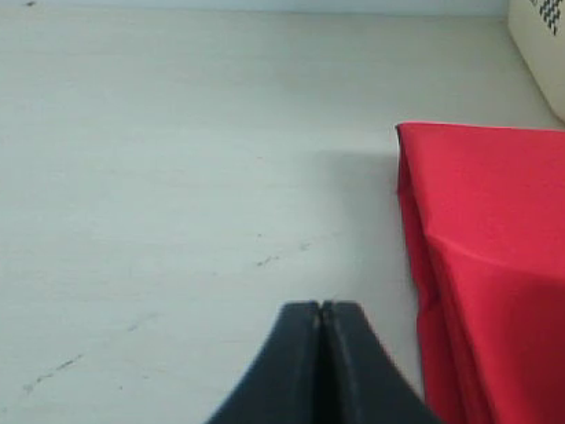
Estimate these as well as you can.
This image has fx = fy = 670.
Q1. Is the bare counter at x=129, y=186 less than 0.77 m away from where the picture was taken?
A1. Yes

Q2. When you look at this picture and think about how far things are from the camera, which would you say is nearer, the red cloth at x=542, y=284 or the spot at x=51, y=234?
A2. The red cloth at x=542, y=284

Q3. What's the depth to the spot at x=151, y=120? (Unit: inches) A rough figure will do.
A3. Approximately 19 in

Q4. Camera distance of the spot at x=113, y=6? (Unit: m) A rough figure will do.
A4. Approximately 0.64 m

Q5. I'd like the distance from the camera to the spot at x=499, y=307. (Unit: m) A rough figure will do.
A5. Approximately 0.30 m

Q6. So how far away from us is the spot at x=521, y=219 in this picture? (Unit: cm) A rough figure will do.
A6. Approximately 35 cm

